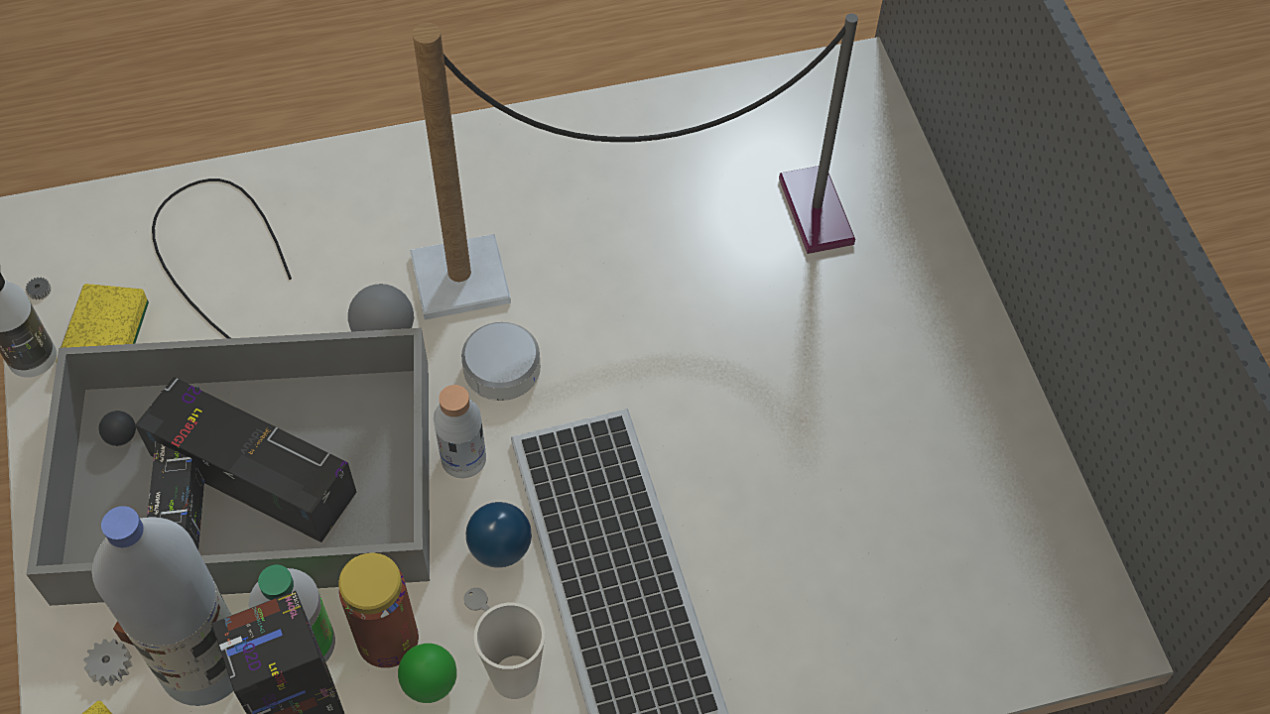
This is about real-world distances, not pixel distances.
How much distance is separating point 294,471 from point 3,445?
1.068m

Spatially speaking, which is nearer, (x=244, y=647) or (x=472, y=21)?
(x=244, y=647)

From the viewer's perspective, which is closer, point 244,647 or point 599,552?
point 244,647

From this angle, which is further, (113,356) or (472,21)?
(472,21)

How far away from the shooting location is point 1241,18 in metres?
2.951

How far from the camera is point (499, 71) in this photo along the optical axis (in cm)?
284.9

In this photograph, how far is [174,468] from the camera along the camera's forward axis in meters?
1.577

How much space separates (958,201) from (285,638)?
95.2 centimetres

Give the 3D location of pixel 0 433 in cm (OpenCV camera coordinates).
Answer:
(-99.4, 12.1, 242.6)

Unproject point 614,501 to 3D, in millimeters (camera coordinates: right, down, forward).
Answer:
(-21, 150, 1611)

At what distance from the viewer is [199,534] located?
5.236ft

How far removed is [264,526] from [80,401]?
257 millimetres

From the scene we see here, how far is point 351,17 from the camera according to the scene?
9.568 feet

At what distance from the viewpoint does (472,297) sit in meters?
1.745

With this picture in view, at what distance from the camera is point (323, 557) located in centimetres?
151.0

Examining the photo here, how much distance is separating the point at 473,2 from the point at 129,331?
55.94 inches

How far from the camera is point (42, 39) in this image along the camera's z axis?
2.875 meters
